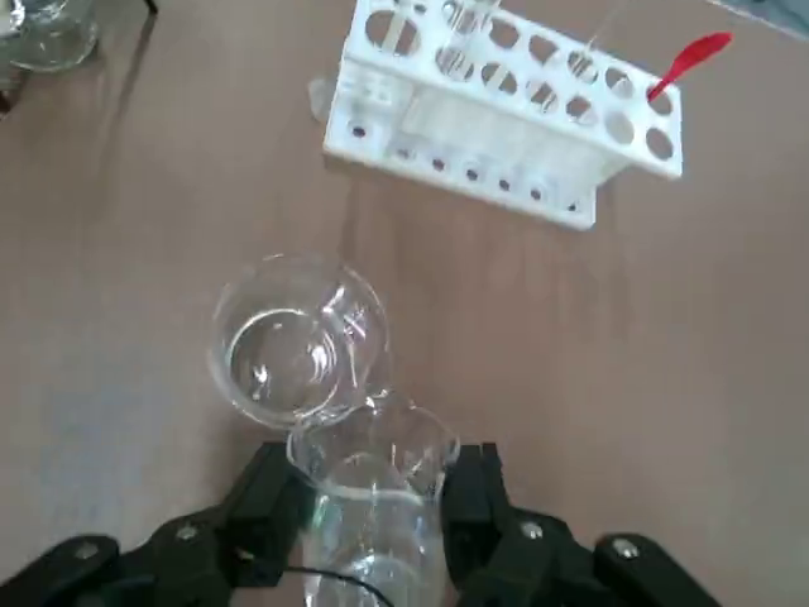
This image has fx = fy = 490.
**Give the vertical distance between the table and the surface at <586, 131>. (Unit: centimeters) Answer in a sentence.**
The surface at <586, 131> is 9.8 cm above the table.

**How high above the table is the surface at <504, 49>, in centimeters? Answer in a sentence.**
The surface at <504, 49> is 9.8 cm above the table.

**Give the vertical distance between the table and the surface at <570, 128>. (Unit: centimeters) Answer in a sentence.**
Relative to the table, the height of the surface at <570, 128> is 9.9 cm.

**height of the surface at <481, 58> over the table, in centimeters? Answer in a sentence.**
Relative to the table, the height of the surface at <481, 58> is 9.9 cm.

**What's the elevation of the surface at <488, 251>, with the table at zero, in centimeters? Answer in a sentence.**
Relative to the table, the height of the surface at <488, 251> is 0.0 cm.

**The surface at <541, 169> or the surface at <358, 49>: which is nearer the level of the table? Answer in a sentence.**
Of the surface at <541, 169> and the surface at <358, 49>, the surface at <541, 169> is lower.

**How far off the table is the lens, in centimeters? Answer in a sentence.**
The lens's height over the table is 30.9 cm.

